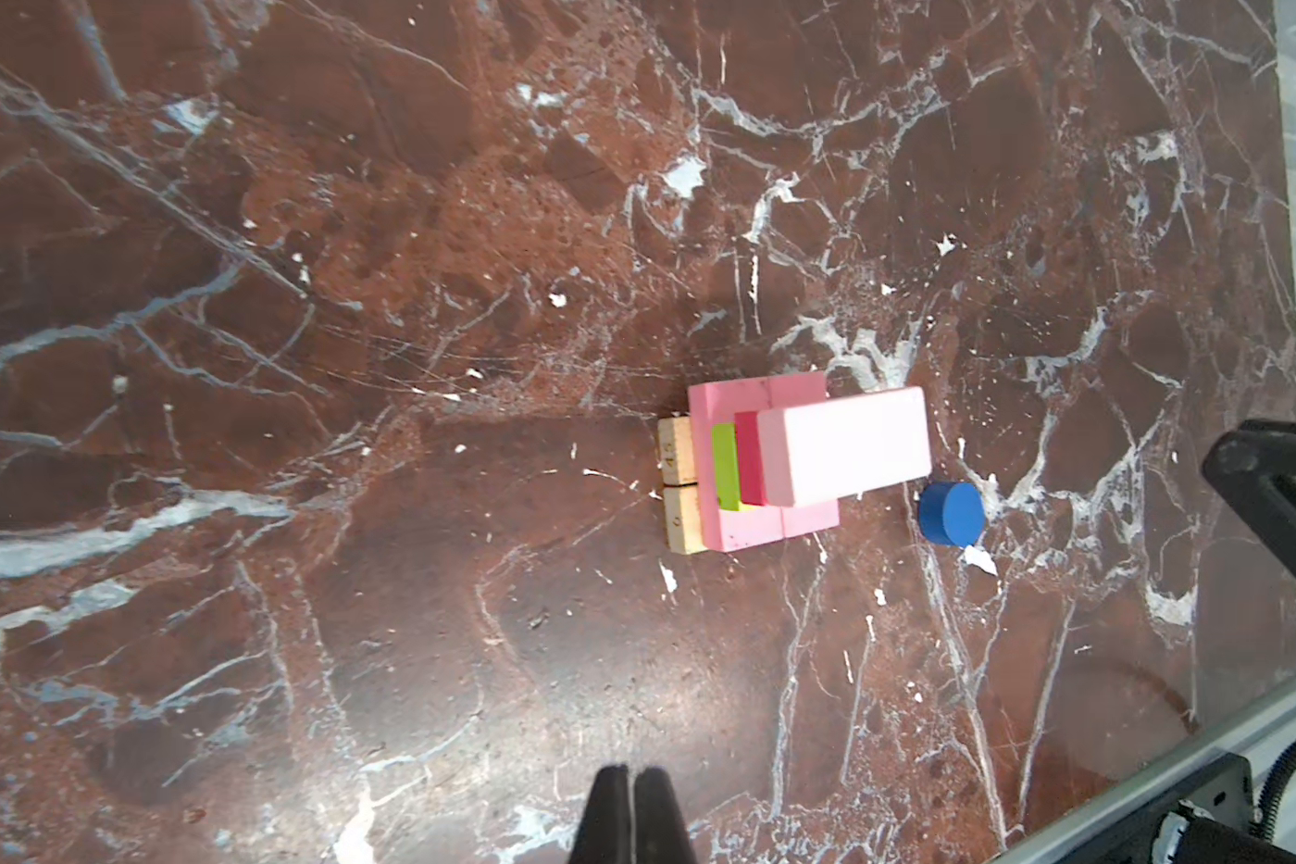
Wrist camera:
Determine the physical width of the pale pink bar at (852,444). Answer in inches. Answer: 1.1
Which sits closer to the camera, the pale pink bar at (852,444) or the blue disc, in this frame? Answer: pale pink bar
